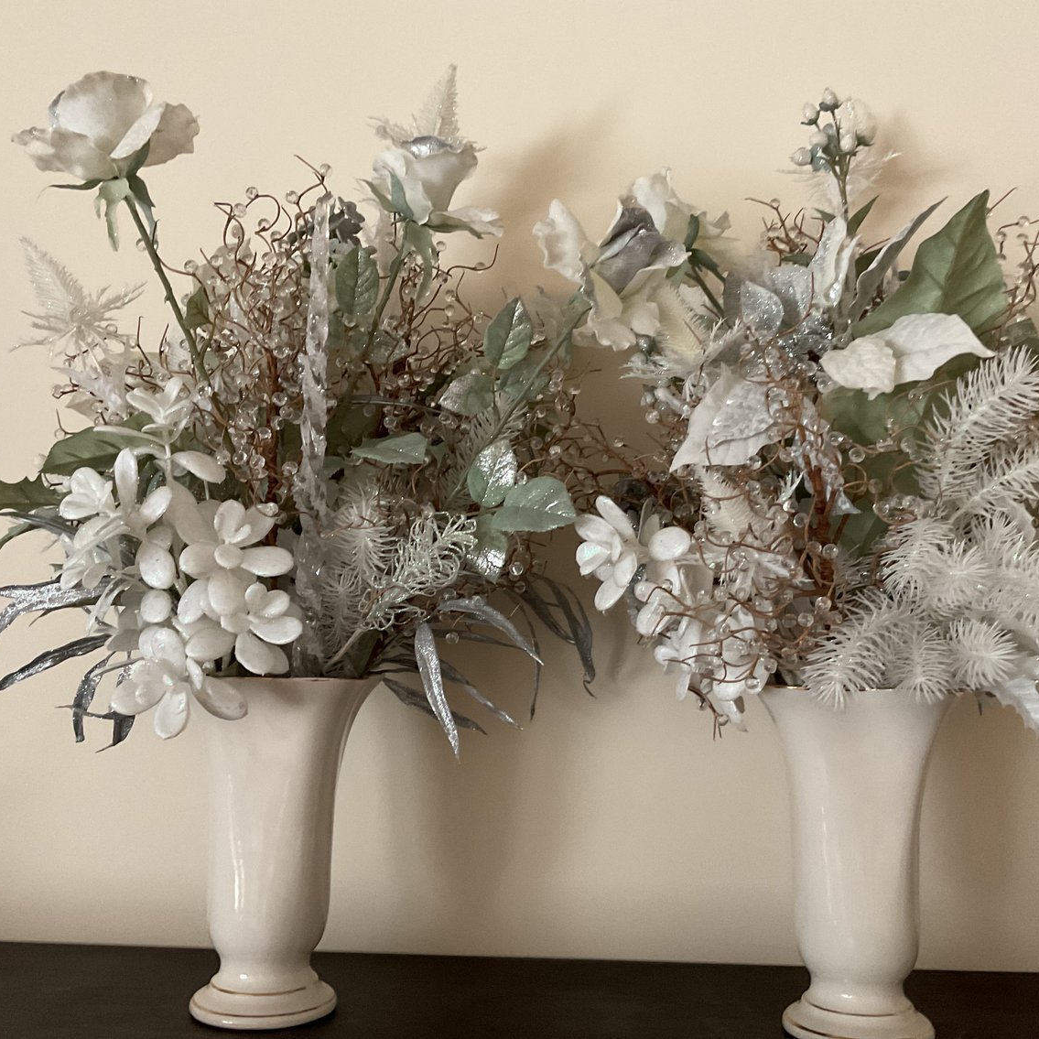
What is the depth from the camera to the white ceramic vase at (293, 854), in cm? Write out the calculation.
Edges: (289, 678), (274, 1030)
Physical span across the view ≈ 21.2 cm
Span in pixels = sqrt((289 - 274)^2 + (1030 - 678)^2) = 352 px
Focal length ≈ 1160 px
Depth = focal length * physical span / span in pixels = 1160 * 21.2 / 352 = 69.9 cm
